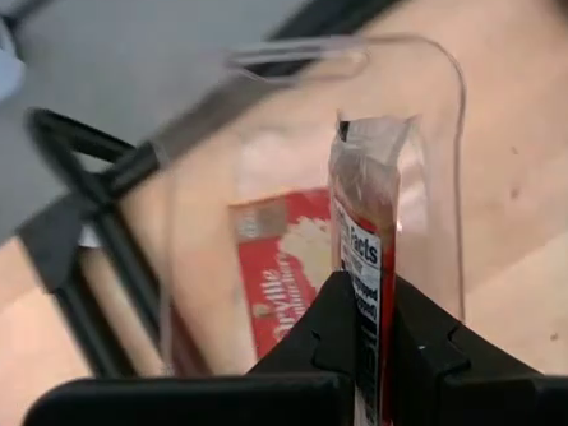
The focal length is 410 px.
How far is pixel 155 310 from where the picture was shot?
320 mm

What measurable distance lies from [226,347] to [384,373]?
0.841ft

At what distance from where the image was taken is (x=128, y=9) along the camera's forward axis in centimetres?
121.6

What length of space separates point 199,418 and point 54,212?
34.3 cm

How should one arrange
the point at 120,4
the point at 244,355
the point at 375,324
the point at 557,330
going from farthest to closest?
1. the point at 120,4
2. the point at 244,355
3. the point at 557,330
4. the point at 375,324

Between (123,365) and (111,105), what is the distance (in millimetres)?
1039

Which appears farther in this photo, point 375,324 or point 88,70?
point 88,70

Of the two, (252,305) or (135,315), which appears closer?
(252,305)

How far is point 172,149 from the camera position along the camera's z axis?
0.336m

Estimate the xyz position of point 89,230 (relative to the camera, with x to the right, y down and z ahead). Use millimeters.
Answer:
(-149, 13, 335)

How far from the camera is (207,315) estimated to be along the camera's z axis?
12.76 inches

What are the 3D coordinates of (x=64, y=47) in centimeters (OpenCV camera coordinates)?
(-63.6, -48.2, 126.5)

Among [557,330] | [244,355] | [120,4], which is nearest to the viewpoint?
[557,330]

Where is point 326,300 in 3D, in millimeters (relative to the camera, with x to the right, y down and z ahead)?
(9, 18, 86)

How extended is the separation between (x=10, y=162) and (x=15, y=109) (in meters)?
0.161

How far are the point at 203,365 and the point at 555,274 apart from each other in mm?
262

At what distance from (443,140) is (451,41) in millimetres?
75

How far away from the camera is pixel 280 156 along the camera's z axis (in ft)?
1.041

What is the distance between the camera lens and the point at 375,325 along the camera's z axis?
0.079 meters

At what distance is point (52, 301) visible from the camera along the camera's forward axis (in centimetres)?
34.0

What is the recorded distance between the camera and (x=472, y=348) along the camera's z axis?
2.49 inches

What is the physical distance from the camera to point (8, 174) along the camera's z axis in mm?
1297

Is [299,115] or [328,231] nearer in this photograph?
[328,231]
